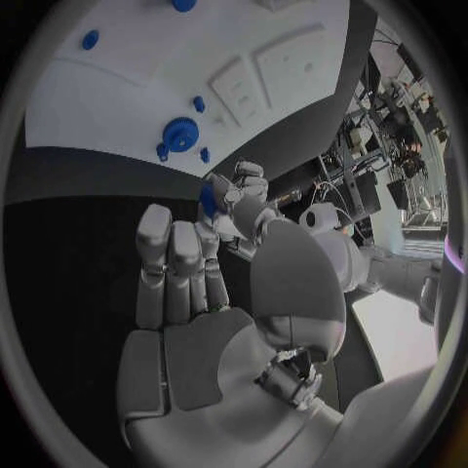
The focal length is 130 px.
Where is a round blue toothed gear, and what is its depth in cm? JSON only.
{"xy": [179, 136], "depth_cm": 17.5}
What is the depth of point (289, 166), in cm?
55.5
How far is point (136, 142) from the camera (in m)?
0.158
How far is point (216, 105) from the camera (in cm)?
17.0
